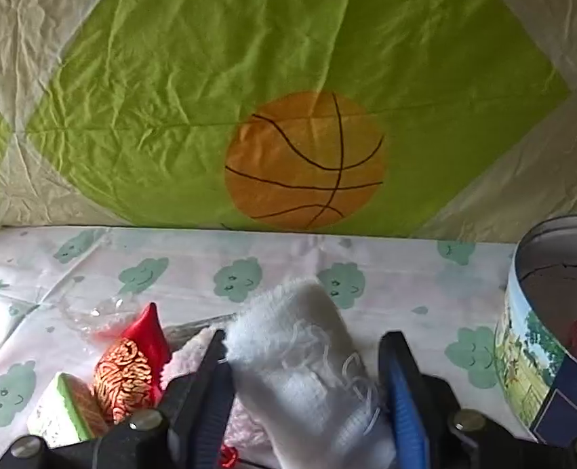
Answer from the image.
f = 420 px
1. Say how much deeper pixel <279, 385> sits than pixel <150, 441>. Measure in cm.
2.8
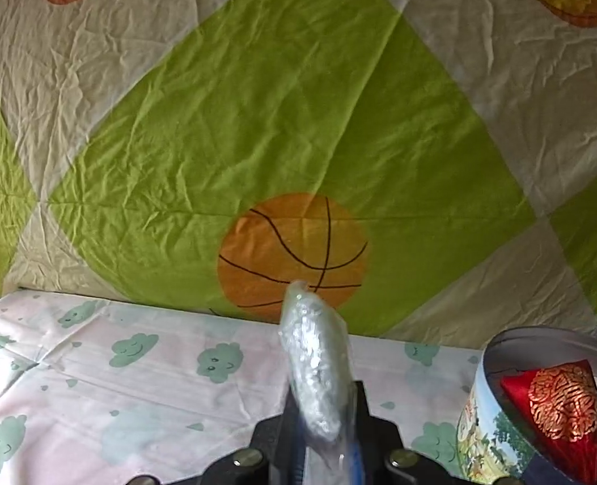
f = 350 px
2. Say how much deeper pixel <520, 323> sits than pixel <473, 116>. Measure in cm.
7.7
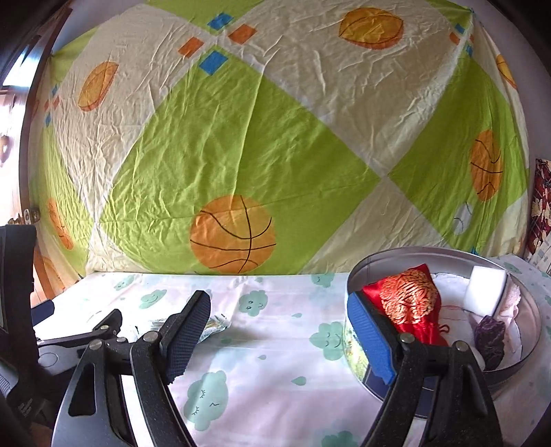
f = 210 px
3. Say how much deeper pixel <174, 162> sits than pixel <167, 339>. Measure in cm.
22.0
